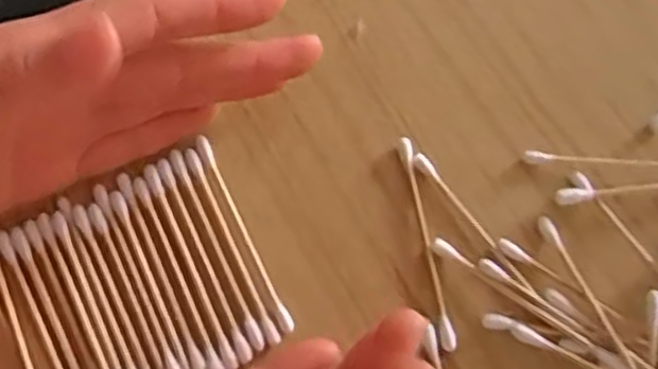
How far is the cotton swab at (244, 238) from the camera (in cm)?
27.1
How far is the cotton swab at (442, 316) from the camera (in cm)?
27.4
